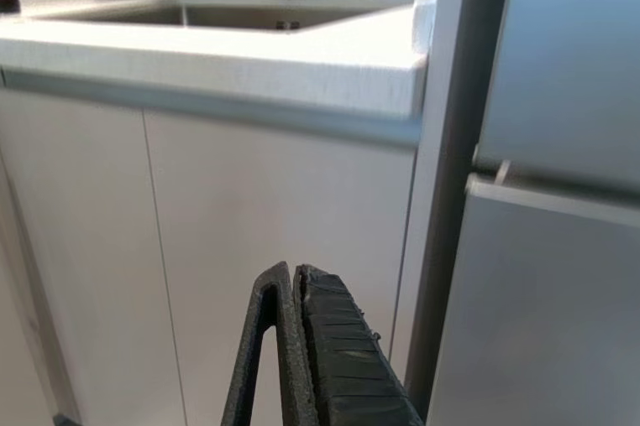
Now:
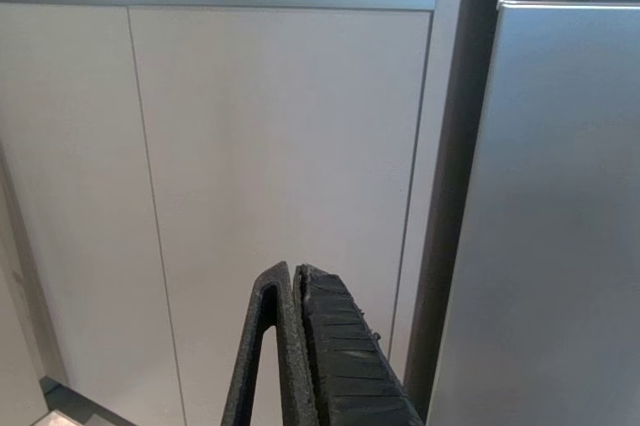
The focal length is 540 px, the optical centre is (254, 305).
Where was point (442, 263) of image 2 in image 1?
[424, 354]
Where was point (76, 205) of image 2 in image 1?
[91, 268]
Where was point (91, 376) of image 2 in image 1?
[103, 417]
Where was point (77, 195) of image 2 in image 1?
[92, 261]
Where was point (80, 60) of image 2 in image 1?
[96, 148]
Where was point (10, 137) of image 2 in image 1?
[28, 204]
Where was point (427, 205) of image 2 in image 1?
[411, 305]
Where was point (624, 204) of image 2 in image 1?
[571, 344]
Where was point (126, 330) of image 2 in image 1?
[136, 380]
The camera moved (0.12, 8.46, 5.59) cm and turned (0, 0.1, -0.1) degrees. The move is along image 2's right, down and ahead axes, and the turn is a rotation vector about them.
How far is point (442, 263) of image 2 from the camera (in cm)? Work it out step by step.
In image 1: (424, 354)
Lens distortion: small
With the camera's turn undone = (424, 354) rotated by (0, -0.1, 0.1) degrees = (423, 354)
Disparity in y = 354 − 263 = 91 px
Pixels from centre = 354 − 305 = 49 px
Depth = (focal length × move down − pixels from centre × move ahead) / disparity = (540 × 8.46 − 49 × 5.59) / 91 = (4568.4 − 273.91) / 91 = 4294.49 / 91 = 47.2 cm
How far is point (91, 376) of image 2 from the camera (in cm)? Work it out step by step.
In image 1: (103, 417)
Lens distortion: small
With the camera's turn undone = (103, 417) rotated by (0, -0.1, 0.1) degrees = (102, 417)
Disparity in y = 417 − 376 = 41 px
Pixels from centre = 417 − 305 = 112 px
Depth = (focal length × move down − pixels from centre × move ahead) / disparity = (540 × 8.46 − 112 × 5.59) / 41 = (4568.4 − 626.08) / 41 = 3942.32 / 41 = 96.2 cm
